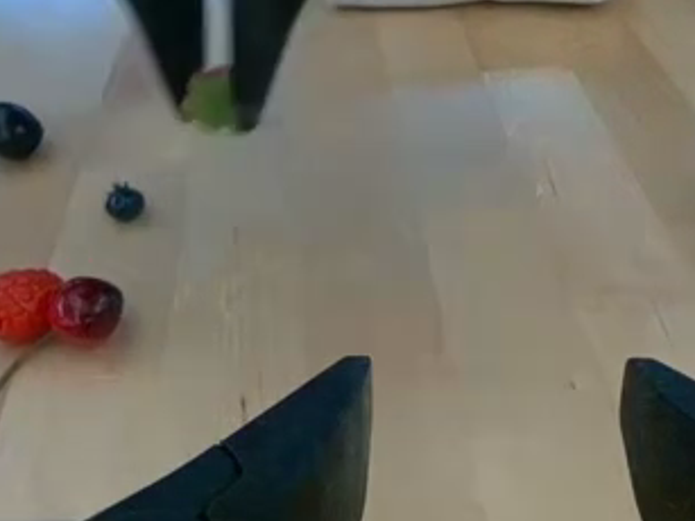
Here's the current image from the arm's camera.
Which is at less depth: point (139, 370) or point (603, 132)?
point (139, 370)
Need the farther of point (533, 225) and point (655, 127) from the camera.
point (655, 127)
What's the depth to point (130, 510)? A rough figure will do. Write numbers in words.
seven centimetres
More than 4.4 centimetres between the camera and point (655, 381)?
yes
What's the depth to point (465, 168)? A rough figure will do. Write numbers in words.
thirty-one centimetres
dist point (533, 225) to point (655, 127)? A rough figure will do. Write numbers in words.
nine centimetres
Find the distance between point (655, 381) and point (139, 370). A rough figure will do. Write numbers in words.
nineteen centimetres
